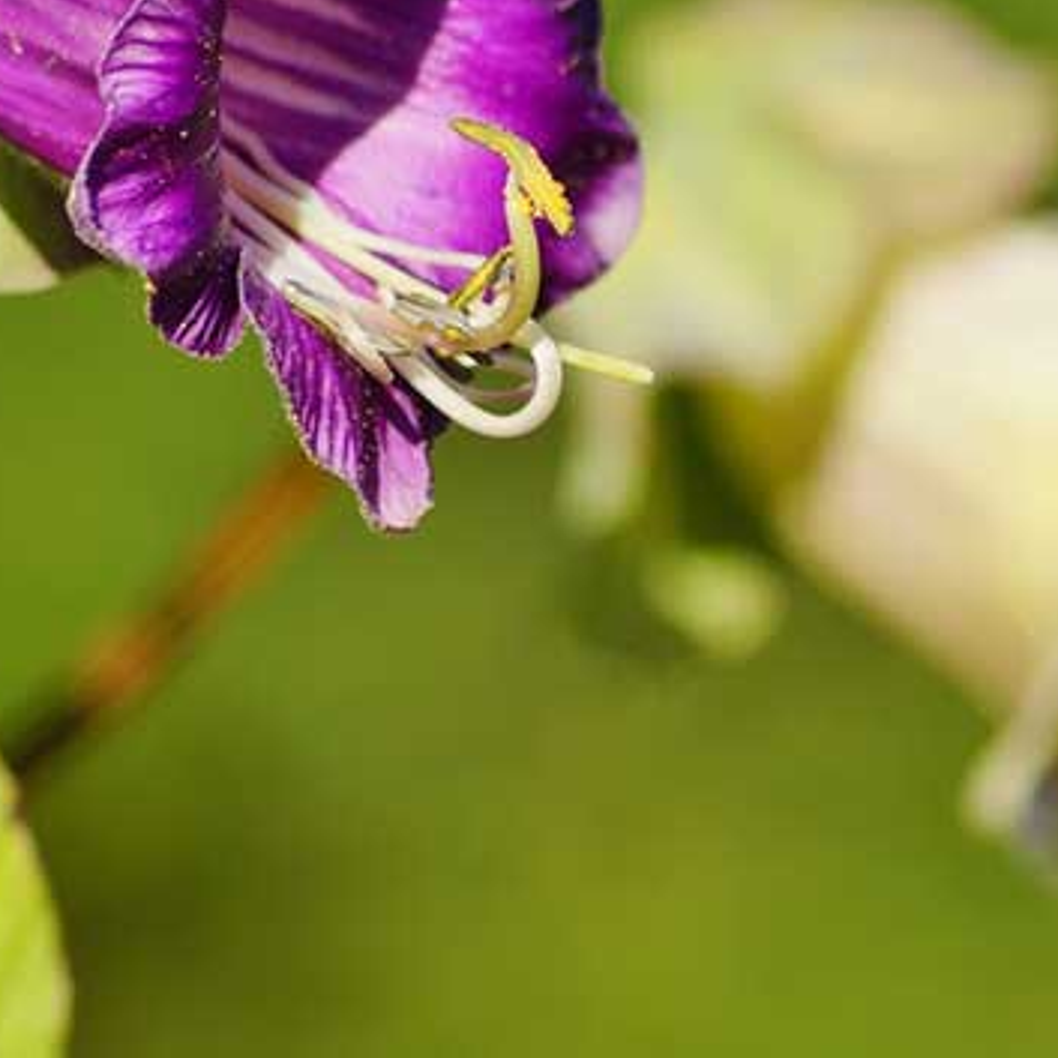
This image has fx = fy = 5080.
Q1. Find the true width of the plant stem at (172, 615).
A1. 0.003 m

Q2. depth of the plant stem at (172, 615)
A2. It's roughly 0.309 m from the lens.

